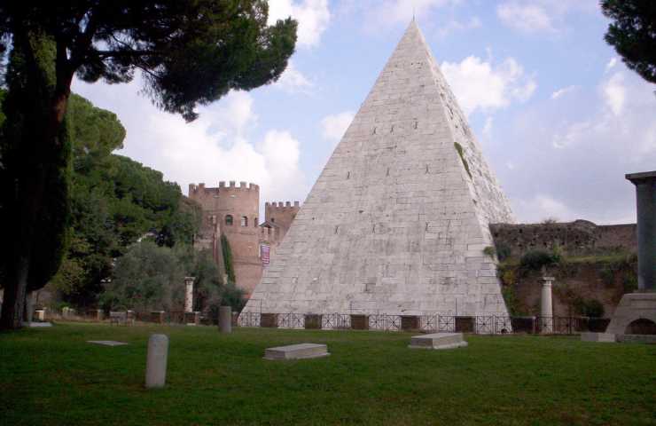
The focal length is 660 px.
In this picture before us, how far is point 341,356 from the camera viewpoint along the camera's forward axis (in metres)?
8.16

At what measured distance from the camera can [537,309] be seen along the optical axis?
54.7ft

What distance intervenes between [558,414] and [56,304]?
23.4m

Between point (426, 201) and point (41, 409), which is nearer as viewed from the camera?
point (41, 409)

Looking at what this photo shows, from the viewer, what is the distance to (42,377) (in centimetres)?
625

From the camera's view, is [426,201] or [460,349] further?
[426,201]

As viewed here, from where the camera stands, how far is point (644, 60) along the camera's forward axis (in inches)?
383

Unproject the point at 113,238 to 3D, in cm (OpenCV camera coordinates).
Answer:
(-911, 107, 2797)

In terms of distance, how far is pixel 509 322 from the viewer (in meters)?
15.9

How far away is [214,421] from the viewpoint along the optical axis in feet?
16.0

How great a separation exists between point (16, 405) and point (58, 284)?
770 inches

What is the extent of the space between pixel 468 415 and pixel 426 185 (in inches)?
544

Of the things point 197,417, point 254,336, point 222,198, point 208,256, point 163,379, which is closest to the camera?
point 197,417

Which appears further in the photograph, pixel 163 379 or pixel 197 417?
pixel 163 379

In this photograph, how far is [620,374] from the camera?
671 cm

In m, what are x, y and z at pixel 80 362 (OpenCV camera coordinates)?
(-2.67, 1.61, 7.11)

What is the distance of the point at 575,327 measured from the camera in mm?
15930

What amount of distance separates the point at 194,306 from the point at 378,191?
14489 millimetres

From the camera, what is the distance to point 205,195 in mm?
48312

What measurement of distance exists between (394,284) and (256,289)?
3949 mm

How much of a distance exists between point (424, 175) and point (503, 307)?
15.0ft

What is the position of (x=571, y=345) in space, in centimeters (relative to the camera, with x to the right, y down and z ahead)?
(358, 195, 972)

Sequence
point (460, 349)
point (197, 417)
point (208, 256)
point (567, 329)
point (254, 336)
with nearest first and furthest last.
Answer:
point (197, 417), point (460, 349), point (254, 336), point (567, 329), point (208, 256)
